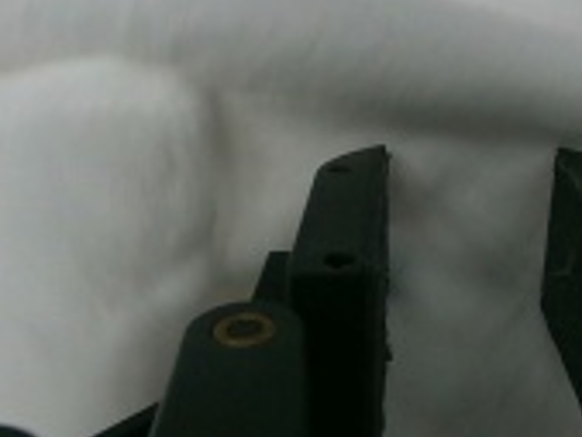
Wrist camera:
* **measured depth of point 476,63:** 4.3 in
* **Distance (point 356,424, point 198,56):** 2.7 in
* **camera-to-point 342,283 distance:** 2.9 in
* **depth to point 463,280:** 3.8 in
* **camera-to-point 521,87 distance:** 4.2 in
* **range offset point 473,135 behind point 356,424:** 1.3 in
